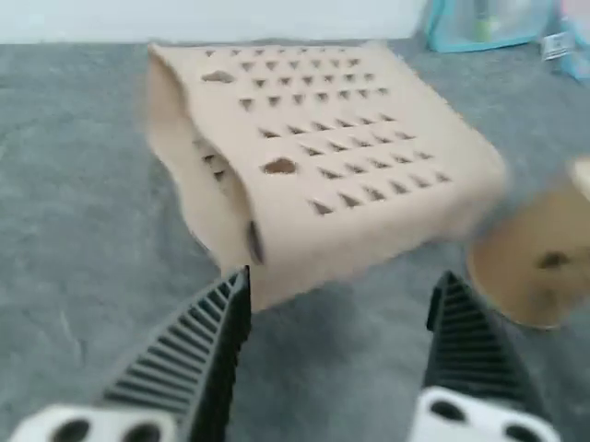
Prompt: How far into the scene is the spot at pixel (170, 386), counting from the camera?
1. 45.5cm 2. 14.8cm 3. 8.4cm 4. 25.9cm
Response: 3. 8.4cm

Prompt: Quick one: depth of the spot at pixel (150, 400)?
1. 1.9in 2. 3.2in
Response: 2. 3.2in

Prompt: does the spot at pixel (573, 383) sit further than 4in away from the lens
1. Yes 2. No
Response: 1. Yes

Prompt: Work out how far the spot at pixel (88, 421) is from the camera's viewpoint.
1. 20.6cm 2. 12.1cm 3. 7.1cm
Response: 3. 7.1cm

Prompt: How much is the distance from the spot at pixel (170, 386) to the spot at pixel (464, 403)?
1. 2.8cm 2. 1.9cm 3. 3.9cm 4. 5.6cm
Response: 4. 5.6cm

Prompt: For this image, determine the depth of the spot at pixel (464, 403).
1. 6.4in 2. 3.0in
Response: 2. 3.0in

